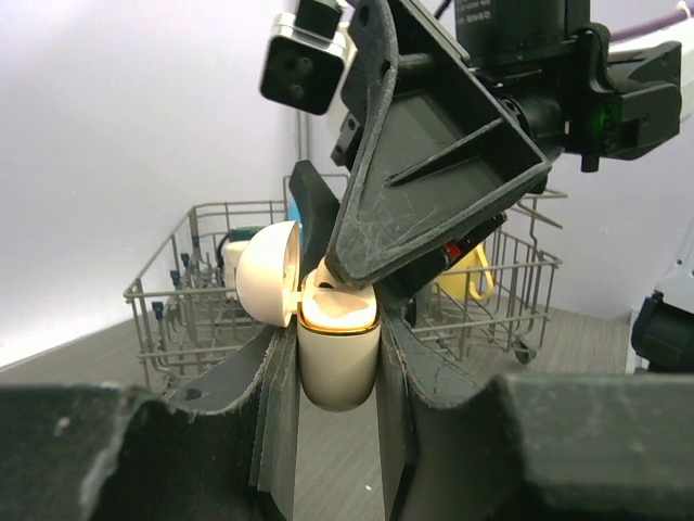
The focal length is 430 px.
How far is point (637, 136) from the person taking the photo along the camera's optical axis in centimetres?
23.3

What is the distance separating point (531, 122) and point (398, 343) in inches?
6.66

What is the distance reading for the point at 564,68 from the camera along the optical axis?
0.233 meters

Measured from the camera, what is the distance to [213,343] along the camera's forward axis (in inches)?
24.00

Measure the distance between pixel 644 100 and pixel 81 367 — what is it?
2.212ft

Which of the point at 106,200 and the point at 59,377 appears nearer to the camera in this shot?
the point at 59,377

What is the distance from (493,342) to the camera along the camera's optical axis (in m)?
0.627

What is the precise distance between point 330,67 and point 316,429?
378 mm

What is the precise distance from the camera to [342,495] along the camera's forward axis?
0.389m

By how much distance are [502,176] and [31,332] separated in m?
0.725

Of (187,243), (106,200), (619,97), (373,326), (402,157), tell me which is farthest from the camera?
(187,243)

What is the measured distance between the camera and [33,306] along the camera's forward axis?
62.4cm

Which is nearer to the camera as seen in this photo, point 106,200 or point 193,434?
point 193,434

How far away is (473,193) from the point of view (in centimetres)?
14.1

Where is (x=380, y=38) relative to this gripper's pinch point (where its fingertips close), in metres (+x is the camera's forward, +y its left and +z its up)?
(0.004, -0.015, 0.099)

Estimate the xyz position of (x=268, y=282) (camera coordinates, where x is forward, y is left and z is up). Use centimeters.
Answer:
(10.2, 1.9, -0.5)

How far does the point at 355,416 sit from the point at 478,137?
41.1 centimetres

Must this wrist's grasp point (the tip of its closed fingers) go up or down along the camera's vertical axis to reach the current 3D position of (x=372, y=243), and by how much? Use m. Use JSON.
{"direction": "up", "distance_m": 0.024}

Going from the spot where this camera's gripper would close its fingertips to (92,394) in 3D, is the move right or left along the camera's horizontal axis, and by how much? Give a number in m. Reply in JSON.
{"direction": "left", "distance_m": 0.017}

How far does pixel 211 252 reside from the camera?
868 millimetres

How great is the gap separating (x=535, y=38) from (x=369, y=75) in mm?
105

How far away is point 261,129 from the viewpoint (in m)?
0.915

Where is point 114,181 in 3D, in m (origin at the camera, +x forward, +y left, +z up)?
(0.684, 0.378, 0.131)

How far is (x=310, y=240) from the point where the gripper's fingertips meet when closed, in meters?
0.073

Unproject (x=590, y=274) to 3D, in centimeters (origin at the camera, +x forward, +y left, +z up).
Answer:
(74.8, -42.9, -2.0)

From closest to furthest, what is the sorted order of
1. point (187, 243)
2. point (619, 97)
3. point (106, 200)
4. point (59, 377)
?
point (619, 97), point (59, 377), point (106, 200), point (187, 243)

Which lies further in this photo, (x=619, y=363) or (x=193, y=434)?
(x=619, y=363)
